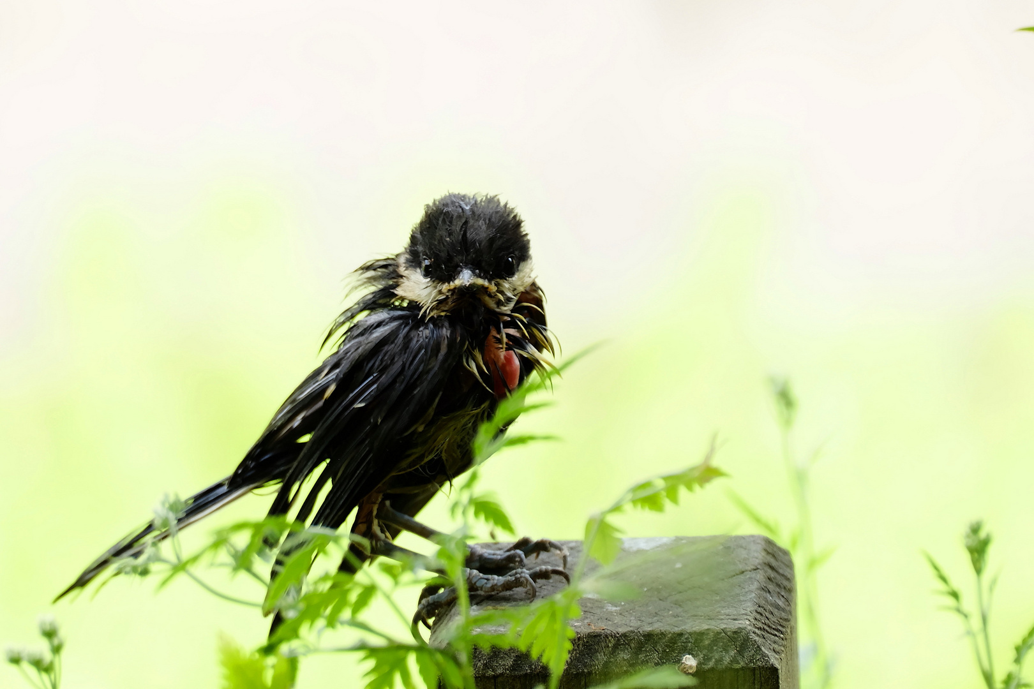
Find the distance between the bird at pixel [399, 395] and the camera. I need it in centimeters. Just the number. 29
From the camera, how far is pixel [370, 409]? I need it in centimeters. Just the number. 29
Estimate the distance that separates the bird at pixel [399, 395] and pixel [467, 285]. I need it in centimeters. Just the number. 3
